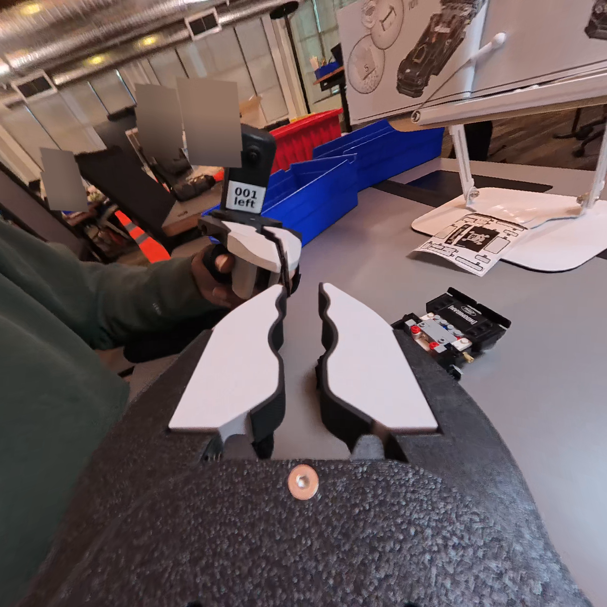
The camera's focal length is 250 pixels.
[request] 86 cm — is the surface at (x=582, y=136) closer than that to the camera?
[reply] no
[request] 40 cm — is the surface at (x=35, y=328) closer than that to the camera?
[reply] yes
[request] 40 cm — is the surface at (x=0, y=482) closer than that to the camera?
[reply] yes
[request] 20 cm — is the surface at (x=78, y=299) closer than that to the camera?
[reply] no
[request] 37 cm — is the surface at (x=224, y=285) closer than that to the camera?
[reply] yes
